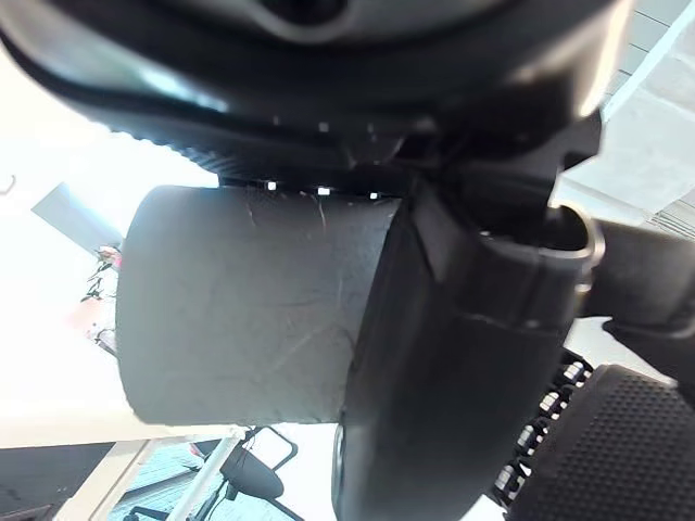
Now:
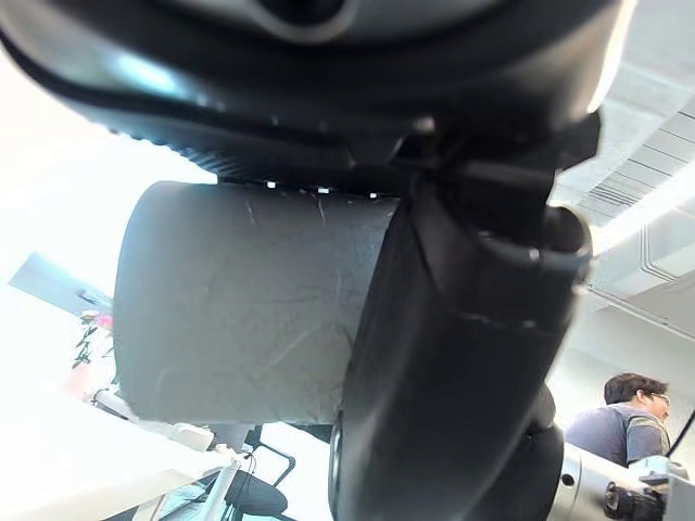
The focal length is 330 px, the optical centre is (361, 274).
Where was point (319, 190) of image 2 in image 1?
moved
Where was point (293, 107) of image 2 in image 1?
on the gripper
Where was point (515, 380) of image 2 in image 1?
on the gripper
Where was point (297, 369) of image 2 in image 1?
moved
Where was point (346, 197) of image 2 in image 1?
moved
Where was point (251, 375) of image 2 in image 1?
moved
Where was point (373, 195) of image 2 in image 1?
moved
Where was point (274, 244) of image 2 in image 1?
moved
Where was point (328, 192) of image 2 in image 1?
moved
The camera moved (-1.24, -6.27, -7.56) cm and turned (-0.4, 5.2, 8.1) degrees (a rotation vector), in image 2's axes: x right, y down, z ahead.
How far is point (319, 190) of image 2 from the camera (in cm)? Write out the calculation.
Same point in image 1: it moved, so can't triangulate
Depth ≈ 7.7 cm
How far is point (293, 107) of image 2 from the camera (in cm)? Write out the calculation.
Same point in image 1: it moves with the camera, so can't triangulate
Depth ≈ 4.8 cm
